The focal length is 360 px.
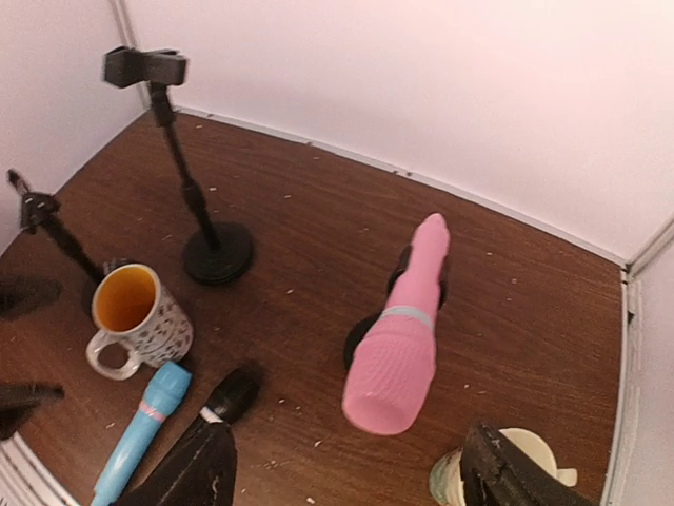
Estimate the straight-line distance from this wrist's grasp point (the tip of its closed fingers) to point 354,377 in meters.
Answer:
0.08

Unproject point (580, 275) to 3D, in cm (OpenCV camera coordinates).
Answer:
(40.4, 4.3, 51.4)

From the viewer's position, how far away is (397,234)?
1.805ft

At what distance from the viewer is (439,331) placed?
0.46 meters

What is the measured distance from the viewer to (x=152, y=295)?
0.39 metres

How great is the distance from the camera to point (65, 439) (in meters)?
0.33

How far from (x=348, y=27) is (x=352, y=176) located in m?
0.26

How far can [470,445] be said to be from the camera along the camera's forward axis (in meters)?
0.08

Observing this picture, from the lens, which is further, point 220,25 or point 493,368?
point 220,25

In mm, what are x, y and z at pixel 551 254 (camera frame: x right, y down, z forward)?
(354, 7, 537)

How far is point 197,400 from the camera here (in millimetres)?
390

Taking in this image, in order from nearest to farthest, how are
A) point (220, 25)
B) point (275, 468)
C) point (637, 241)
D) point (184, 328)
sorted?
point (275, 468) < point (184, 328) < point (637, 241) < point (220, 25)

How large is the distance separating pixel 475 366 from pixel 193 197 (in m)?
0.41

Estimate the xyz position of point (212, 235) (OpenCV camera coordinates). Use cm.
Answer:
(-18.0, -2.0, 47.1)

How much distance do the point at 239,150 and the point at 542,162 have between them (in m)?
0.55

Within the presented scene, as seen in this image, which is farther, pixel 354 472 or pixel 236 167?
pixel 236 167

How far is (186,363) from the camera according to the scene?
417mm

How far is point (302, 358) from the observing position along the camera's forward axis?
43.1 centimetres

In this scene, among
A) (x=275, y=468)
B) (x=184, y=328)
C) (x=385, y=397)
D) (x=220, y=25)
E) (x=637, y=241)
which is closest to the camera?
(x=385, y=397)

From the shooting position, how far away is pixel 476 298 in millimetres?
487

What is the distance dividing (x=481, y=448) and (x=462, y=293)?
0.44 meters

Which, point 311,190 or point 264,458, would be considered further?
point 311,190

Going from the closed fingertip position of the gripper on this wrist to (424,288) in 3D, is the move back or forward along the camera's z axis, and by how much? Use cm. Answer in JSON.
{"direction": "forward", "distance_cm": 13.8}

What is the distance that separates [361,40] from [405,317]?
473 millimetres

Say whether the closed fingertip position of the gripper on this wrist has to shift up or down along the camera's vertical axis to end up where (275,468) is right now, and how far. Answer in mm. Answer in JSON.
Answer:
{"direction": "down", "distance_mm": 193}

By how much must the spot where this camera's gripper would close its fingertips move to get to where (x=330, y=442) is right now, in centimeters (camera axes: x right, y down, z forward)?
(-1.6, 16.6, 27.9)

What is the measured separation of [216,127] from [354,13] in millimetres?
395
